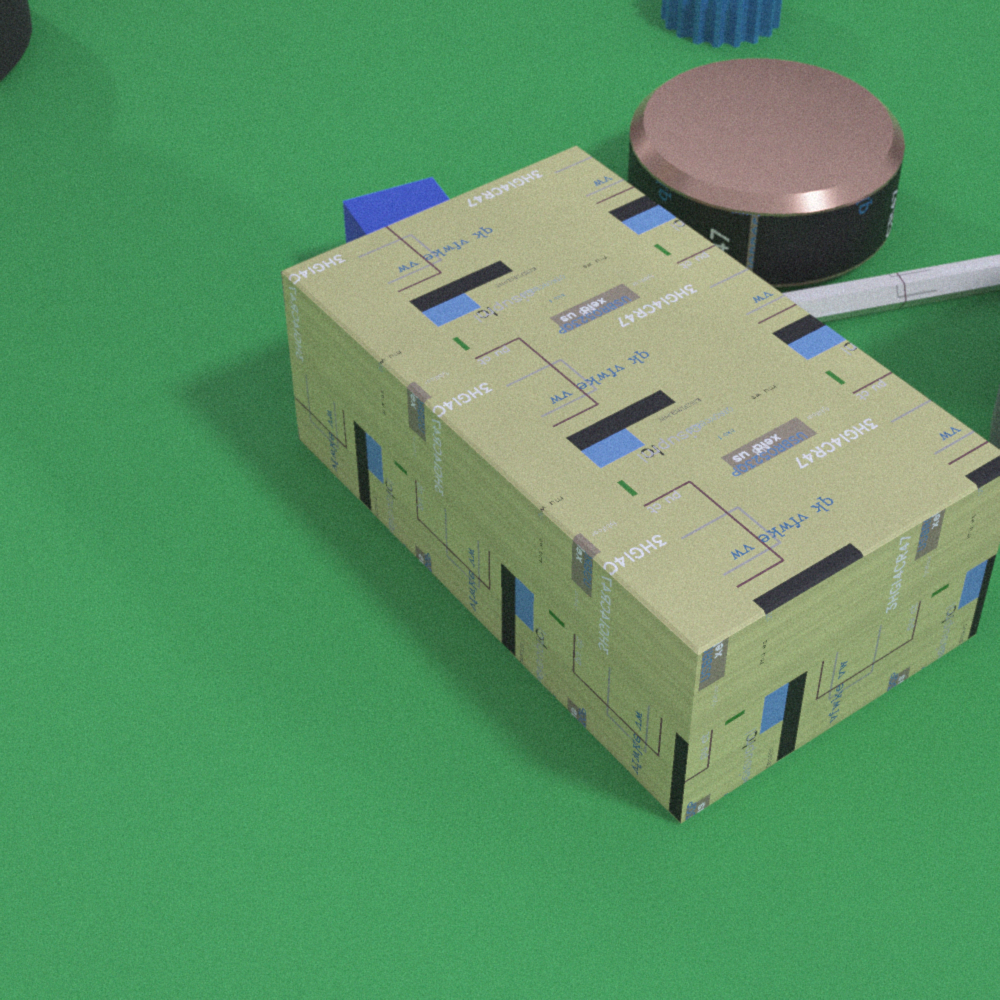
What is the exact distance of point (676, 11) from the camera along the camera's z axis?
68.1 centimetres

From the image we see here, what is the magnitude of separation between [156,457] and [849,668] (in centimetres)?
20.3

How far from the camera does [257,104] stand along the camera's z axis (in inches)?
25.61

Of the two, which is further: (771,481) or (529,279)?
(529,279)

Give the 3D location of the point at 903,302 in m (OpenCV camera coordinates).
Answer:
(0.121, -0.059, 0.560)

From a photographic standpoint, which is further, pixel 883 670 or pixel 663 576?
pixel 883 670

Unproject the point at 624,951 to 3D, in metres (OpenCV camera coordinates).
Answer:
(0.027, 0.098, 0.404)

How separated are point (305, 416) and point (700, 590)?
0.507 feet

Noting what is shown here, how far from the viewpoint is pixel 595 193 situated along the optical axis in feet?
1.66

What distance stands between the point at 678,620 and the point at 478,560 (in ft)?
0.26

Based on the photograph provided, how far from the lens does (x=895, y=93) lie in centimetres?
65.3

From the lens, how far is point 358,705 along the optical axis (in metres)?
0.45

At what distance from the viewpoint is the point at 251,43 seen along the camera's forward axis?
68.0 cm

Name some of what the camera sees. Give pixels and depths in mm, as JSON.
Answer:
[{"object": "box", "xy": [643, 469], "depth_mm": 426}]

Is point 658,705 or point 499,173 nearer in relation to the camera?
point 658,705

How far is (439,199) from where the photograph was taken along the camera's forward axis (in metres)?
0.56

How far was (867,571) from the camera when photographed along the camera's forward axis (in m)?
0.41

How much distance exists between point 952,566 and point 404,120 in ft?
0.94
